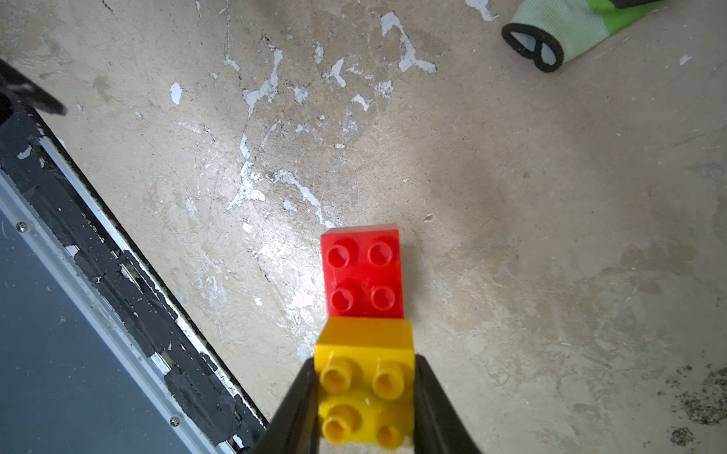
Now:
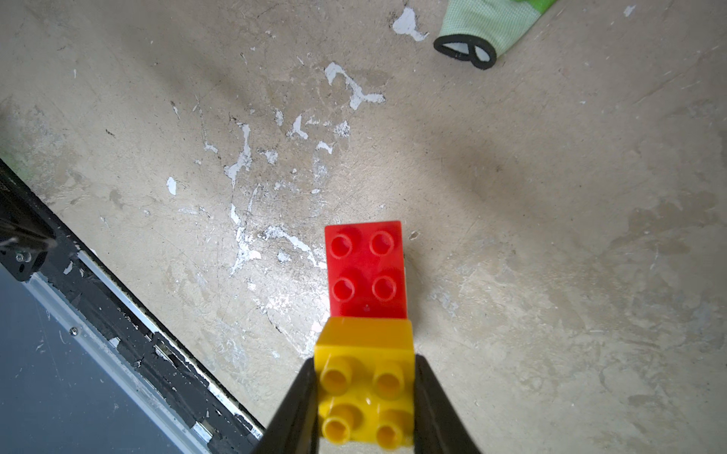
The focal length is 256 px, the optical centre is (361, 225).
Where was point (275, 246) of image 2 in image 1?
[282, 192]
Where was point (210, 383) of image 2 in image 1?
[179, 316]
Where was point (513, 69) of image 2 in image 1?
[567, 82]
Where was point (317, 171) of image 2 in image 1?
[347, 125]
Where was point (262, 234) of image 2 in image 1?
[271, 175]
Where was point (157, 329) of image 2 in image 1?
[127, 248]
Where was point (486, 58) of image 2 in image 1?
[551, 61]
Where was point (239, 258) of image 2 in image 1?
[239, 195]
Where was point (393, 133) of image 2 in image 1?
[435, 109]
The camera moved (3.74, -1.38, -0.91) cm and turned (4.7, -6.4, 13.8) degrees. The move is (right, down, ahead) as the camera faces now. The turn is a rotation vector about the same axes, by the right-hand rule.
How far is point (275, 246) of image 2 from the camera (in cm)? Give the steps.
Match in image 1: (282, 192)
Lens distortion: small
Corrected for the turn = (282, 192) rotated by (-4.7, 6.4, -13.8) degrees = (310, 229)
Parallax in x = 310 - 275 = 35 px
Pixels from centre = 310 - 361 = -51 px
Depth = (focal length · move right - pixels from centre · move ahead) / parallax = (256 · 3.74 - (-51) · (-0.91)) / 35 = (957.44 - 46.41) / 35 = 911.03 / 35 = 26.0 cm
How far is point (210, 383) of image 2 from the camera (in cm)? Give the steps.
Match in image 1: (179, 316)
Lens distortion: small, but non-square pixels can throw off triangulation
Estimated depth ≈ 28.3 cm
